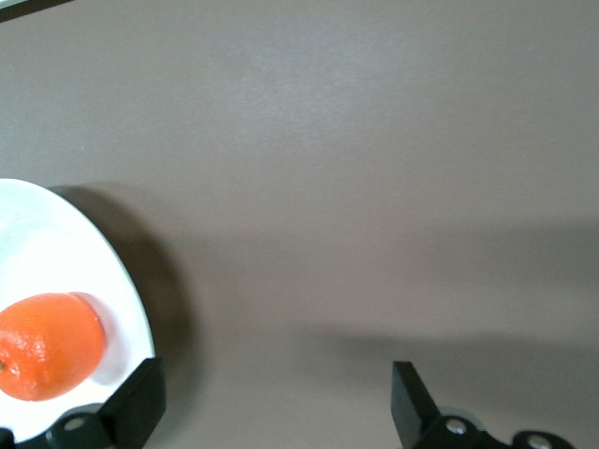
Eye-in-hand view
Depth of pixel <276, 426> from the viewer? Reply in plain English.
Its depth is about 10.5 inches.
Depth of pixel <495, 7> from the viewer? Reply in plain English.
Its depth is about 7.0 inches.
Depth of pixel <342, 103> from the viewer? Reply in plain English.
Its depth is about 8.3 inches.
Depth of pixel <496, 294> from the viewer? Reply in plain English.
Its depth is about 7.9 inches.
